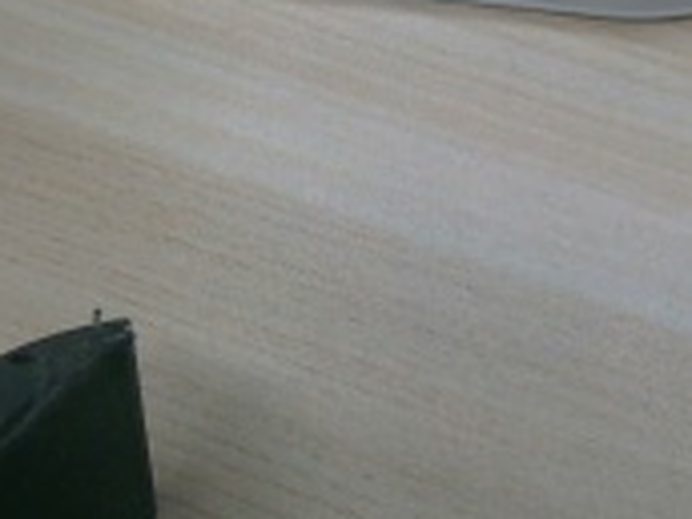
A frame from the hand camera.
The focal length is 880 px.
Query: closest to cam between the spot at 384,46 and the spot at 311,323?
Result: the spot at 311,323
Query: Give me the depth of the spot at 408,295.
Result: 11.0 centimetres
Query: 7 centimetres: is the spot at 589,211 farther than that from the camera? (Y/N)
Result: Y
Query: what is distance of the spot at 118,191 to the camera
Result: 12.5 centimetres
Query: Let me know the depth of the spot at 279,183.
Result: 12.1 centimetres
Query: What distance separates the spot at 118,191 from the spot at 279,183?
Result: 2.2 centimetres
Query: How far away from the viewer does the spot at 384,331 sit?
Result: 10.8 centimetres
Query: From the spot at 384,331, how far is the spot at 589,211?
Result: 3.1 centimetres
